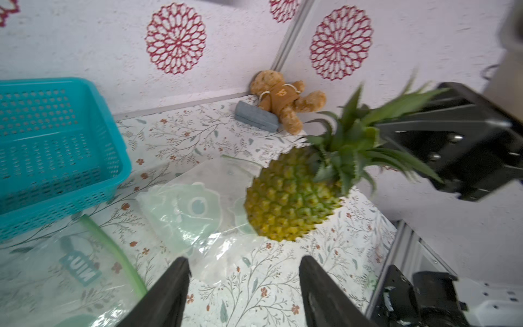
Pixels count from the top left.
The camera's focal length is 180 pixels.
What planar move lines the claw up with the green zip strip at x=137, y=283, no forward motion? 7.4 inches to the left, then 8.8 inches down
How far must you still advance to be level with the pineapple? ~5.3 inches
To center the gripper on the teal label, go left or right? left
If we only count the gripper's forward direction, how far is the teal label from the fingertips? ~5.3 inches
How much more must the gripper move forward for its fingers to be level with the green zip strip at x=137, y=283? ~5.0 inches
